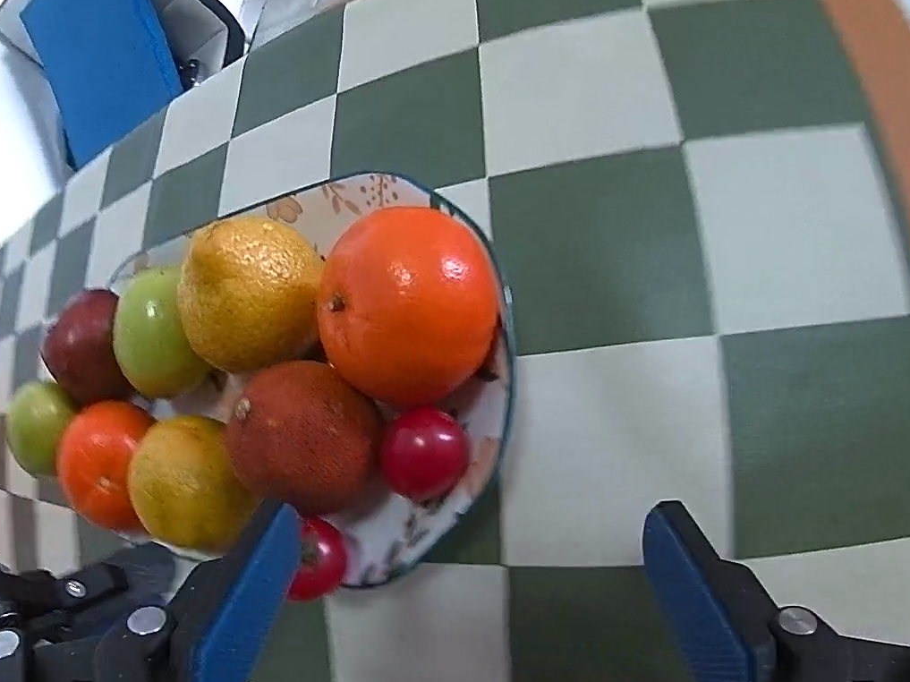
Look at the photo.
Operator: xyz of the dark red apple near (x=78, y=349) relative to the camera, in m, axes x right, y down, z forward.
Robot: [-0.188, -0.006, 0.218]
